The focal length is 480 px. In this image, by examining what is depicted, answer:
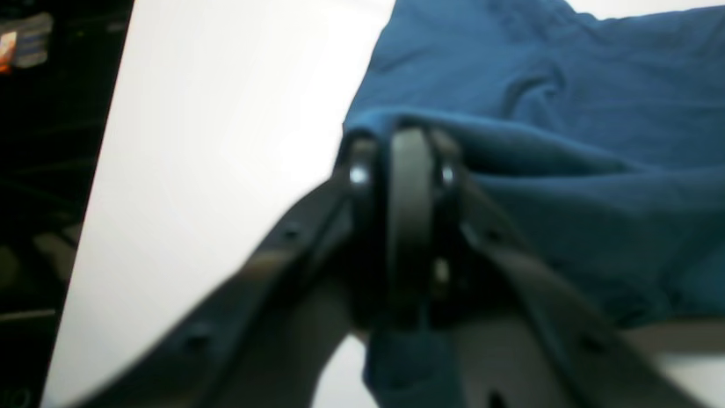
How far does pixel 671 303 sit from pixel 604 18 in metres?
0.241

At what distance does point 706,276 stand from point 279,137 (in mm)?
321

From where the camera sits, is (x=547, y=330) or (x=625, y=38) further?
(x=625, y=38)

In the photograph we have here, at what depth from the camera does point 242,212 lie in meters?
0.394

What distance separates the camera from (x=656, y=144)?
0.937ft

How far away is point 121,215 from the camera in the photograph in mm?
427

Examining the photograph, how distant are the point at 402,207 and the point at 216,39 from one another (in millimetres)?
449

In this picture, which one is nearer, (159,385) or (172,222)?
(159,385)

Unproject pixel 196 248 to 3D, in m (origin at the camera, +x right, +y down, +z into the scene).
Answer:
(-0.132, 0.035, 0.392)

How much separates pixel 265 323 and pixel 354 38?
404 mm

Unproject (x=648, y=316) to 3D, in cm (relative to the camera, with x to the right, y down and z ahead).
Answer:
(15.3, 6.0, 24.6)

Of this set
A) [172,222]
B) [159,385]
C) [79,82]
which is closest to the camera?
[159,385]

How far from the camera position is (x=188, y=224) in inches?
15.87

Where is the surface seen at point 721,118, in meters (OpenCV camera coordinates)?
(0.220, -0.053, 0.276)

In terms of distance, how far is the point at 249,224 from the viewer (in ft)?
1.270

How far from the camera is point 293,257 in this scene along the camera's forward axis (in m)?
0.080

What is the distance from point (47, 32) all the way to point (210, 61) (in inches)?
26.37

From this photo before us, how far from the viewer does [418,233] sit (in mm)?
99

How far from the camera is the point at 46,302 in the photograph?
73.0 cm

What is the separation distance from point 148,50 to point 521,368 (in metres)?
0.536

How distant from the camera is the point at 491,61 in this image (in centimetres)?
35.6

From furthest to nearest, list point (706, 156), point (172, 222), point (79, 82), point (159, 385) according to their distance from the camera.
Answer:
1. point (79, 82)
2. point (172, 222)
3. point (706, 156)
4. point (159, 385)

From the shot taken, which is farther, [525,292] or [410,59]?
[410,59]
